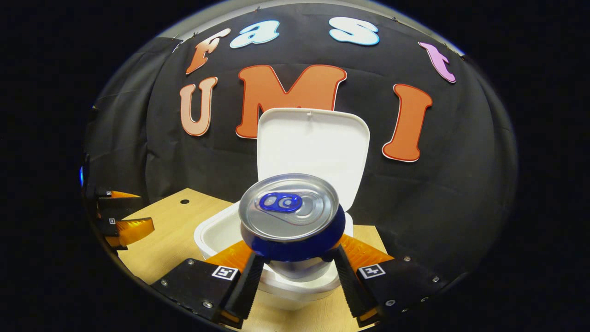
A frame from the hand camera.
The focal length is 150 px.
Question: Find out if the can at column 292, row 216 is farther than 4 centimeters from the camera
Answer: Yes.

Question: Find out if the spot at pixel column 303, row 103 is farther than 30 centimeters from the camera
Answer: Yes.

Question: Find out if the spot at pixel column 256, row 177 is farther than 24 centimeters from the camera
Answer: Yes.

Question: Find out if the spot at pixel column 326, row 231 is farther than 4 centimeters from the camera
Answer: Yes.

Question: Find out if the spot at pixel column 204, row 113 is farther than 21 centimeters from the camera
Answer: Yes.

